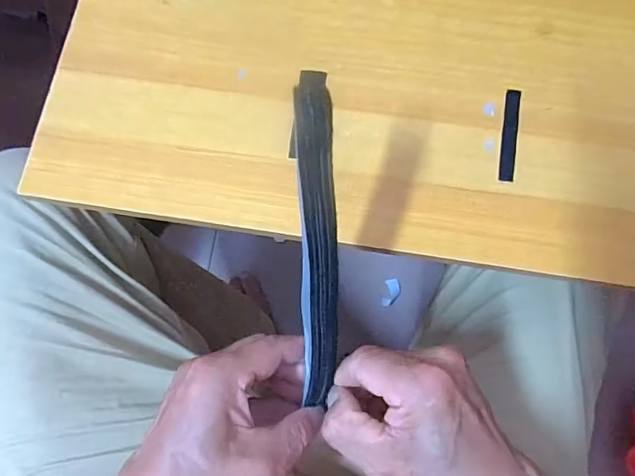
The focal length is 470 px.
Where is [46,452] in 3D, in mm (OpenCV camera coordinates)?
(-193, 153, 338)

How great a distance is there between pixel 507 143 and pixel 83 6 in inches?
13.08

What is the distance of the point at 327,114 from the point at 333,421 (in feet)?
0.534

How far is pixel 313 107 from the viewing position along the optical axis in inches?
8.52

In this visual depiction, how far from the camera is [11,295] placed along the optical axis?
1.187 feet

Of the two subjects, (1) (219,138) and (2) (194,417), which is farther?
(1) (219,138)

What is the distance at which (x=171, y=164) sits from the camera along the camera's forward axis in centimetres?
33.3

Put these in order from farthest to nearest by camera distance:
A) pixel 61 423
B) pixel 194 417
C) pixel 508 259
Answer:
pixel 61 423 → pixel 508 259 → pixel 194 417

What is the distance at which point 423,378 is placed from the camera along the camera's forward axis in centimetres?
24.4

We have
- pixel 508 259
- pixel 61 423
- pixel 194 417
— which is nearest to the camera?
pixel 194 417

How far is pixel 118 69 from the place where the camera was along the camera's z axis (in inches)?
13.66

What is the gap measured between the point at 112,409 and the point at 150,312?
84 millimetres

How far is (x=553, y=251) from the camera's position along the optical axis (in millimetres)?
316

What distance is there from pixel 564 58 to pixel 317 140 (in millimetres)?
244

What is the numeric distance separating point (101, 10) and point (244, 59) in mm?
119

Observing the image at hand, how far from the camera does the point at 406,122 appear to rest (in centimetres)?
34.2

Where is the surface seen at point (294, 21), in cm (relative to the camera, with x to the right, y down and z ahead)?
(-1.7, -16.4, 35.8)

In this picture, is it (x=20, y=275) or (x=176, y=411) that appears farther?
(x=20, y=275)

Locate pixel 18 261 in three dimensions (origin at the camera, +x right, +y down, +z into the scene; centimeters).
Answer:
(-23.3, 1.8, 36.8)

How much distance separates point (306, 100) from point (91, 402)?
11.27 inches

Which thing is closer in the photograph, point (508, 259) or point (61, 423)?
point (508, 259)

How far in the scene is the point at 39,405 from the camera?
343mm

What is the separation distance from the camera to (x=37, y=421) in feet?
1.119
